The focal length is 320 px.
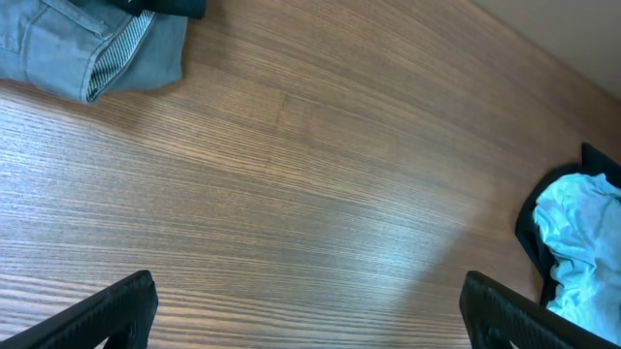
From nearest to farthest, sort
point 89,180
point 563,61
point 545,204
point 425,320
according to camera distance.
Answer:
point 89,180, point 425,320, point 545,204, point 563,61

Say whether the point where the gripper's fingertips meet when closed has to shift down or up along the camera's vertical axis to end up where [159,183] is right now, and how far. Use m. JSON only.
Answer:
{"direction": "up", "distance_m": 0.026}

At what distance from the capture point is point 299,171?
0.352 meters

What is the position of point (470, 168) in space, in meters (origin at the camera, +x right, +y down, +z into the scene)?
(0.240, -0.011, 0.475)

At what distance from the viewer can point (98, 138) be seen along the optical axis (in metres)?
0.271

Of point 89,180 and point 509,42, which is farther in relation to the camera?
point 509,42

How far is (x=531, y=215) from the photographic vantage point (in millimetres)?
510

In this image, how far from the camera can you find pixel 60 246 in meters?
0.252

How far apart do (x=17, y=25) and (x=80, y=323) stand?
22.0 centimetres

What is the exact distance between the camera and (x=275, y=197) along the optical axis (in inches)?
13.22

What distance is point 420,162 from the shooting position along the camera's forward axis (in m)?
0.433

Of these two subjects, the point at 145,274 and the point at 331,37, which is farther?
the point at 331,37

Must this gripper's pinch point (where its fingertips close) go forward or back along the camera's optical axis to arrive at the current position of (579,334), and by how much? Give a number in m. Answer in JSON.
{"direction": "back", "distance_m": 0.036}

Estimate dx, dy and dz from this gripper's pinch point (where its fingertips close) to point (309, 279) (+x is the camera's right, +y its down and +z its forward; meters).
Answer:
(-0.002, 0.080, 0.247)

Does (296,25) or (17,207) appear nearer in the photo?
(17,207)

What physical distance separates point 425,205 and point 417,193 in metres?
0.020

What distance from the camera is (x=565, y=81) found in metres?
0.627

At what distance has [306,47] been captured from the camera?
37.3 centimetres

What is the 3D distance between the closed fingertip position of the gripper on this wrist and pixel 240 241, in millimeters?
233

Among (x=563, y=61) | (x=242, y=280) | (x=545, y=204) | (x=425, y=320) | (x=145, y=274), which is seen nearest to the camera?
(x=145, y=274)

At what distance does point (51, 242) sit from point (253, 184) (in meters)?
0.173

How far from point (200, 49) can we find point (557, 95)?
661 millimetres

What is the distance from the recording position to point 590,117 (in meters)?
0.657

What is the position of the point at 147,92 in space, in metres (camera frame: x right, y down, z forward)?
(-0.154, -0.077, 0.292)

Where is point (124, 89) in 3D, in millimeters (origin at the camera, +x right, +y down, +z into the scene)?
(-161, -74, 269)

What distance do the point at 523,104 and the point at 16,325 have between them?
72.1 centimetres

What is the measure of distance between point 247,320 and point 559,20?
2.205 ft
